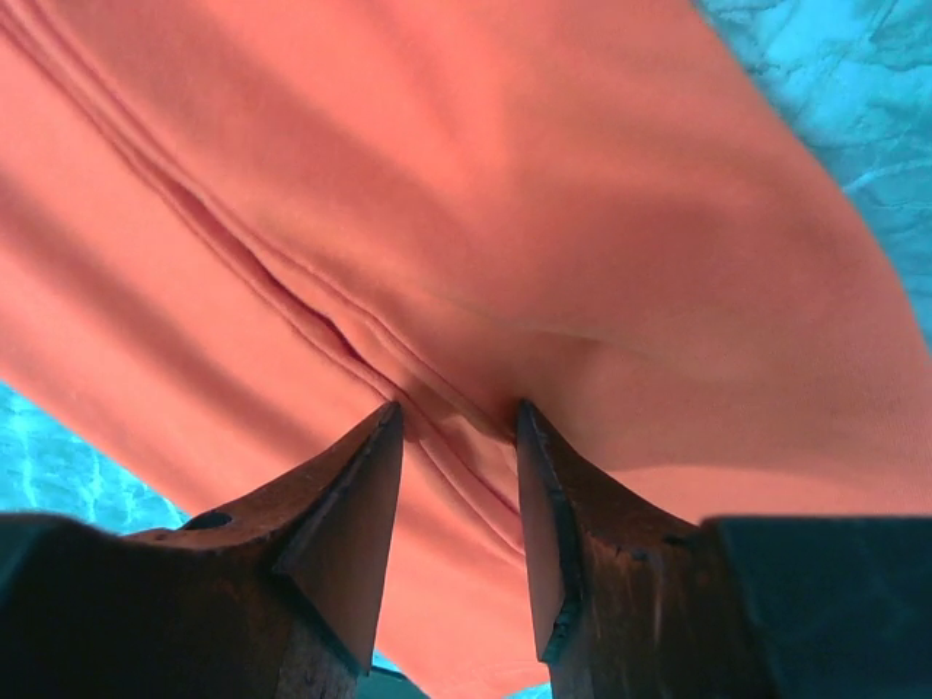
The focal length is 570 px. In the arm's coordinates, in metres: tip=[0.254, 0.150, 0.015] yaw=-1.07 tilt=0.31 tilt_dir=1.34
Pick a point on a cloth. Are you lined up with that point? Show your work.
Cloth: at (286, 217)
Going straight down, the gripper lands at: (458, 415)
Error right in the picture ≈ -0.038 m
Error up in the picture ≈ 0.052 m
Picture right, in the arm's axes = (cos(yaw), sin(yaw)) = (cos(-1.07), sin(-1.07)) = (0.480, -0.877)
Picture up, in the arm's axes = (-sin(yaw), cos(yaw)) = (0.877, 0.480)
Move = error right × picture right + error up × picture up = -0.038 × (0.480, -0.877) + 0.052 × (0.877, 0.480) = (0.027, 0.058) m
Target = tip + move = (0.254, 0.150) + (0.027, 0.058) = (0.281, 0.208) m
Distance to move = √(0.027² + 0.058²) = 0.064 m
Lined up (within 0.02 m)? 0.064 ≥ 0.02, so no
